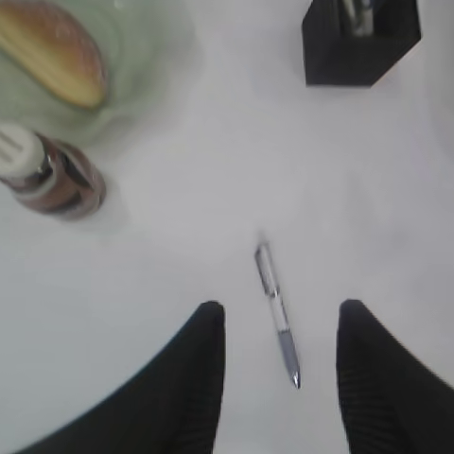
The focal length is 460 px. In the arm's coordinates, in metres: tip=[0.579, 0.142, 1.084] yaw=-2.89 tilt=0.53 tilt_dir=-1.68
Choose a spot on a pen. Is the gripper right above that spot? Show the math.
Pen: pixel (270, 285)
Where the gripper would land: (206, 287)
Offset right in the image ≈ 0.058 m
Offset up in the image ≈ 0.003 m
Image right, in the arm's axes = (cos(yaw), sin(yaw)) = (cos(-2.89), sin(-2.89)) = (-0.969, -0.249)
Image up, in the arm's axes = (-sin(yaw), cos(yaw)) = (0.249, -0.969)
Move = offset right · image right + offset up · image up = 0.058 · (-0.969, -0.249) + 0.003 · (0.249, -0.969) = (-0.055, -0.017) m
New position = tip + move = (0.579, 0.142) + (-0.055, -0.017) = (0.524, 0.125) m
Length of the move = √((-0.055)² + (-0.017)²) = 0.058 m
Lined up (within 0.02 m)? 0.058 ≥ 0.02, so no
